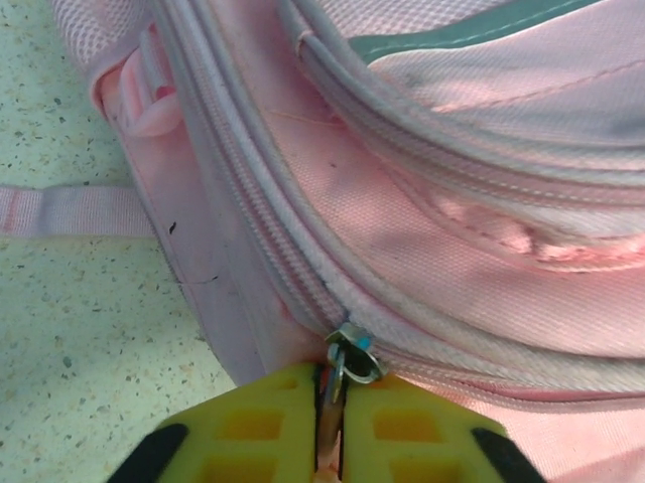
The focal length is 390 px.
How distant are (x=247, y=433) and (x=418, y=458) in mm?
30

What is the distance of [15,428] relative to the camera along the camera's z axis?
17.7 centimetres

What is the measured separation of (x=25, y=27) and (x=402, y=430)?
0.939 feet

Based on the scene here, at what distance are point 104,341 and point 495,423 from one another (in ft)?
0.615

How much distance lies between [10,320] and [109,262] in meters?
0.051

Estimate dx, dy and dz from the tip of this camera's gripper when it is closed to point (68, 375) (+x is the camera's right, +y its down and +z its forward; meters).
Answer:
(-0.123, 0.030, 0.092)

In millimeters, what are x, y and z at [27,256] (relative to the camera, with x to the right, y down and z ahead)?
(-148, 8, 194)

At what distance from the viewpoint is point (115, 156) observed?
0.212 m

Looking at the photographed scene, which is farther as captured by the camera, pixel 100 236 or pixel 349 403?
pixel 100 236

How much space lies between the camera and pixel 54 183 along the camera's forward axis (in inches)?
8.05

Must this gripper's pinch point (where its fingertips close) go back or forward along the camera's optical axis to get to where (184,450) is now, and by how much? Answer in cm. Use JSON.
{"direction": "back", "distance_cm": 3.6}

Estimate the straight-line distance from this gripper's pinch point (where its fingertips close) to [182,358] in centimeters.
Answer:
12.7

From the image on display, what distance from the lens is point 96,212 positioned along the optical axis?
0.664 ft

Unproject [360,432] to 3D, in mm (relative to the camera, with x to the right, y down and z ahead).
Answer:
(6, 30, 61)

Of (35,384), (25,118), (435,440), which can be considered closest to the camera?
(435,440)

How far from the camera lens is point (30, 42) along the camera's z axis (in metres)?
0.221

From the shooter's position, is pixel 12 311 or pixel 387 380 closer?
pixel 387 380

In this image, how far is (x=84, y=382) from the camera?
0.609ft

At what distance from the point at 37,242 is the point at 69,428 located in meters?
0.092

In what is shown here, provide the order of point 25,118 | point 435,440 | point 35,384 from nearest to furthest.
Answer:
point 435,440 < point 35,384 < point 25,118

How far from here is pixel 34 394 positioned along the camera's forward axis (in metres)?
0.181

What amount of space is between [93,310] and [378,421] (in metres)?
0.178

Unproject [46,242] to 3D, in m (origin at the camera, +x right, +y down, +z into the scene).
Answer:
(-0.140, 0.001, 0.198)

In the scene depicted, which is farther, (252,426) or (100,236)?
(100,236)

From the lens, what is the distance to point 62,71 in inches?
8.63

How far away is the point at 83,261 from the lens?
19.8 cm

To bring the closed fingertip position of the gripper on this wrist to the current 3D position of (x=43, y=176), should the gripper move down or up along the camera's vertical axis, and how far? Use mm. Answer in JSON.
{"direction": "up", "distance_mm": 68}
